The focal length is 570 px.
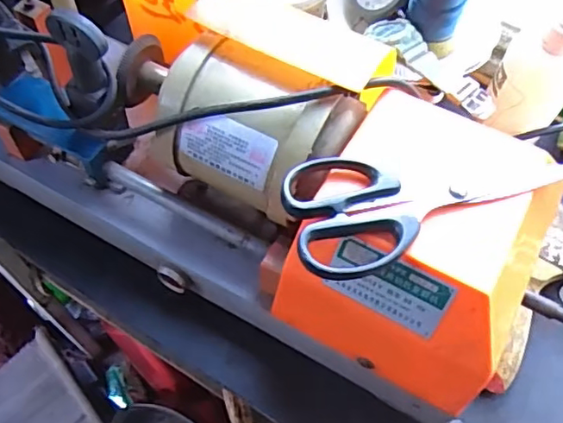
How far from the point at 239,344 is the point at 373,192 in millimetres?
190

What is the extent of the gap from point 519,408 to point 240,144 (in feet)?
0.93

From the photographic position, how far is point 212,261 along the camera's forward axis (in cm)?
42.4

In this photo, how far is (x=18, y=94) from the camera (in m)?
0.42

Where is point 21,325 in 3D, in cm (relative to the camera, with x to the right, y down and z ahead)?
(-52.8, 23.2, 113.6)

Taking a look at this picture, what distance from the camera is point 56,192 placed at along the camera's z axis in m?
0.46

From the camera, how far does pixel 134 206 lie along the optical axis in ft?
1.46

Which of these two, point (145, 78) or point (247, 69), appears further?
point (145, 78)

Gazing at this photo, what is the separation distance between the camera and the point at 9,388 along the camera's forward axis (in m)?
0.94

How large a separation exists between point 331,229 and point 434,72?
230mm

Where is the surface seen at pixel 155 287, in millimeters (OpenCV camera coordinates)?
(-101, 60, 452)

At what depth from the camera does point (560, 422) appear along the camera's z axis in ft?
1.41

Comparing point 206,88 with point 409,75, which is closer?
point 206,88

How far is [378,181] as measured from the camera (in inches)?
12.71

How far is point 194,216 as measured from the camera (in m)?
0.41

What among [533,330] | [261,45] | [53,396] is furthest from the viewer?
[53,396]

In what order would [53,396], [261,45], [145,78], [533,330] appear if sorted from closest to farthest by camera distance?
[261,45] < [145,78] < [533,330] < [53,396]

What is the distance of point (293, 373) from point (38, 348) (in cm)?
68.2

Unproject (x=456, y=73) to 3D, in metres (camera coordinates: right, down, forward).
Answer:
(0.143, -0.113, 0.479)

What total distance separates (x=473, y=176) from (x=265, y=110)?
0.12 m

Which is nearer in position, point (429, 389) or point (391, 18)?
point (429, 389)

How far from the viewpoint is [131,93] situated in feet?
1.35

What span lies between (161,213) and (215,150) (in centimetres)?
9.9
